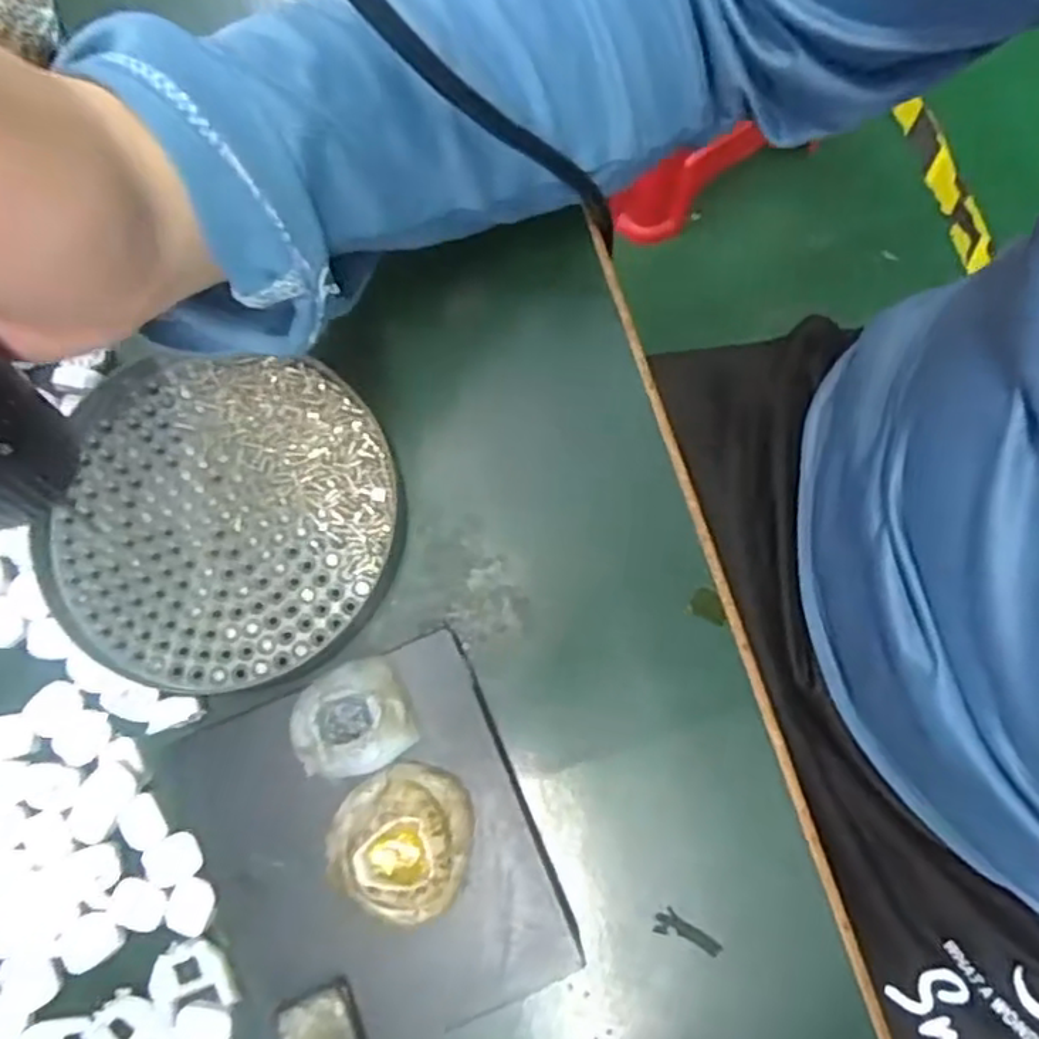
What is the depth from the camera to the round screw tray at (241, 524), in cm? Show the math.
Opposite edges: (34, 526), (400, 524)
Physical size parallel to the image plane: about 11.9 cm
Size in the image = sqrt((400 - 34)^2 + (526 - 524)^2) = 366 px
Focal length: about 830 px
Distance from the camera = focal length * physical size / size in the image = 830 * 11.9 / 366 = 27.0 cm
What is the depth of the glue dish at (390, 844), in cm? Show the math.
Opposite edges: (400, 762), (400, 925)
Physical size parallel to the image plane: about 4.6 cm
Size in the image = 925 - 762 = 163 px
Distance from the camera = focal length * physical size / size in the image = 830 * 4.6 / 163 = 23.4 cm
